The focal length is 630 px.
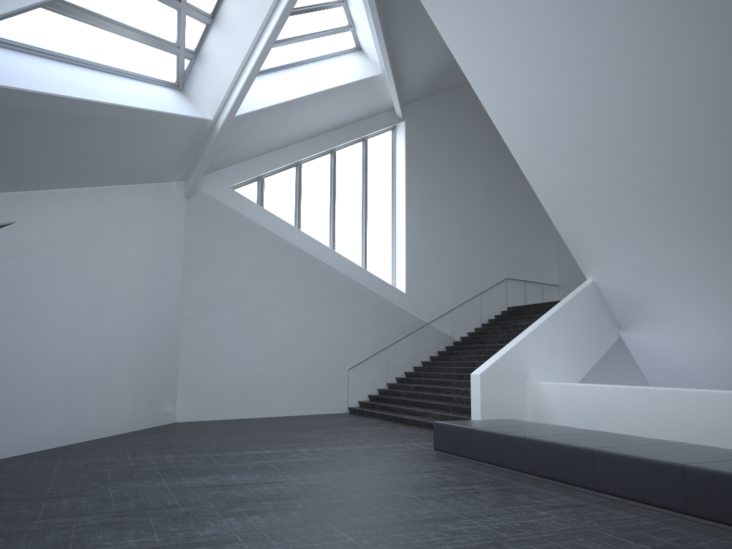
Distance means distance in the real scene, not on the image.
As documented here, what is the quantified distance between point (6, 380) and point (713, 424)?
1081cm

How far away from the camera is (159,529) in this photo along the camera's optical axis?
18.4ft

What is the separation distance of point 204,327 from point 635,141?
1077 cm

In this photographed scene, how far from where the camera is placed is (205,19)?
13104 millimetres

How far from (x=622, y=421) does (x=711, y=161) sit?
4.69m

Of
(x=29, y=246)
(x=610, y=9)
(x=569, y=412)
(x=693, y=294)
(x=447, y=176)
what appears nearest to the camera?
(x=610, y=9)

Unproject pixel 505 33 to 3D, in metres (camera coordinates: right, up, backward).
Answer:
(2.53, 4.39, -11.54)

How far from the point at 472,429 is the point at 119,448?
602 cm

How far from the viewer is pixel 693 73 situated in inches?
364

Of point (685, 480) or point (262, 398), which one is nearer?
point (685, 480)

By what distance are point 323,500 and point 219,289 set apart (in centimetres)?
1042

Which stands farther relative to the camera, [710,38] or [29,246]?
[29,246]

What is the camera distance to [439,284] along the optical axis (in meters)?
21.6

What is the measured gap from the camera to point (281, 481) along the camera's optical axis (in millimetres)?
7898

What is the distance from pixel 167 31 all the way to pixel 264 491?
30.6 ft

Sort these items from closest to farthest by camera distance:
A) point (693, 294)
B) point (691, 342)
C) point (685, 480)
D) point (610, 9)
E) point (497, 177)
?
point (685, 480), point (610, 9), point (693, 294), point (691, 342), point (497, 177)

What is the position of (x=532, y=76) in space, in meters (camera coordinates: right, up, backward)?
(3.15, 3.73, -11.96)

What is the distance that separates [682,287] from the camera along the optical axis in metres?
14.1

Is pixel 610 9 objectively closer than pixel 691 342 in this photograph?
Yes

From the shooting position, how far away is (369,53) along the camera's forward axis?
18.1 metres

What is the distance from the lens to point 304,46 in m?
16.7

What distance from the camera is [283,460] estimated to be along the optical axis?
31.6ft

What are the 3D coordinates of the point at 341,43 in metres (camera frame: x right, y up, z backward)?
(-0.69, 6.48, -17.81)
